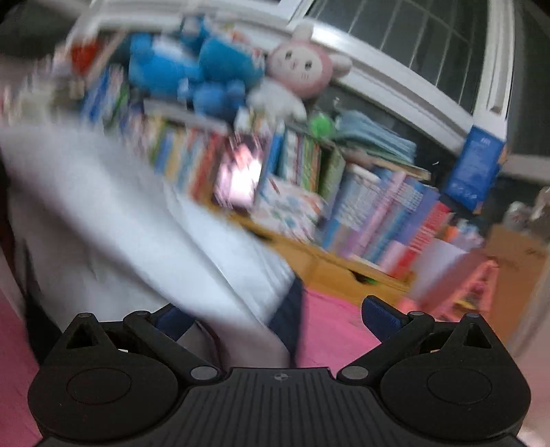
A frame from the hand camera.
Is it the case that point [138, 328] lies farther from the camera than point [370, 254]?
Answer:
No
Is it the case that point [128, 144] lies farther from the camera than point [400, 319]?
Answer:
Yes
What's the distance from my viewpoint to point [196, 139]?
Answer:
That's 0.471 m.
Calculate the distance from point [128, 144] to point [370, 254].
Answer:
approx 0.577 m
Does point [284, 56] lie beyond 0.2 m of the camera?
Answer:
Yes
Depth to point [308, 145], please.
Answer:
The depth is 0.520 m.
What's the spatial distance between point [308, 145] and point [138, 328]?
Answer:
About 0.511 m apart.
